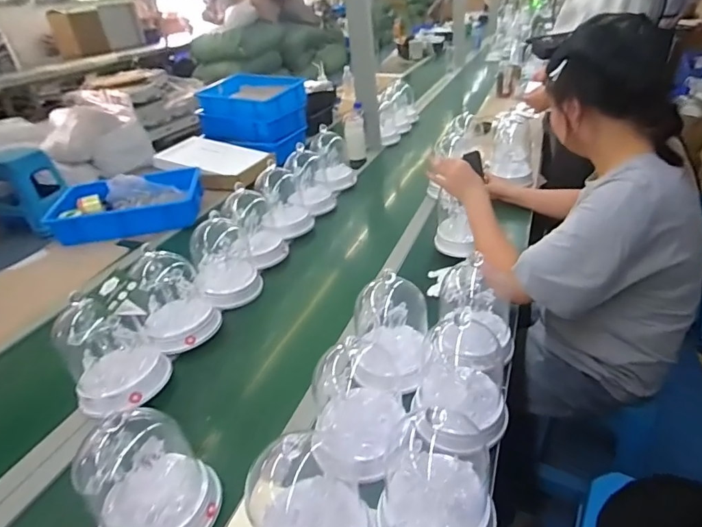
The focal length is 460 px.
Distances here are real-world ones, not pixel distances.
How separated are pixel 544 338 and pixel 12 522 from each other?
1.035 m

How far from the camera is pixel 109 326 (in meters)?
0.875

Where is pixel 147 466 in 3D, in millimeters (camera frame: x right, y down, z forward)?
(-277, 280, 667)

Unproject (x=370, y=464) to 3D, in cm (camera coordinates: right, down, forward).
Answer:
(2.9, 27.9, 63.9)

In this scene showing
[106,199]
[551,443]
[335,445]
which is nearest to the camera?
[335,445]

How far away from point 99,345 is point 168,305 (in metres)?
0.180

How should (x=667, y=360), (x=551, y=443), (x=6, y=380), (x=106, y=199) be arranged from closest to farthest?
(x=667, y=360) < (x=6, y=380) < (x=551, y=443) < (x=106, y=199)

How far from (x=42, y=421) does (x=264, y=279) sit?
0.580m

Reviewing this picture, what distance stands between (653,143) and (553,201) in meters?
0.464

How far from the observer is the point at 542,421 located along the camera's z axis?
1.203 m

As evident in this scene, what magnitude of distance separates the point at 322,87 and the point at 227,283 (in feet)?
5.035

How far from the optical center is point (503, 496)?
124.1 cm

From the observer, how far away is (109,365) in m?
0.862

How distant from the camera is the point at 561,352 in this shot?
40.40 inches

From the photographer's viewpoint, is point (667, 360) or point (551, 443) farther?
point (551, 443)

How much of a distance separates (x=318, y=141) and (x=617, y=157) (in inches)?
39.52

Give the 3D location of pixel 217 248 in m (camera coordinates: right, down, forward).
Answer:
(-0.291, -0.034, 1.064)

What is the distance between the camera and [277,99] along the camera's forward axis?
198.0cm

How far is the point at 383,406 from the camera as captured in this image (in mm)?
708

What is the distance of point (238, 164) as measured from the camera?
77.65 inches

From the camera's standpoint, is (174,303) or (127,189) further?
(127,189)

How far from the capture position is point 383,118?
2.081 meters

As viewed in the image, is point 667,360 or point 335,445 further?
point 667,360
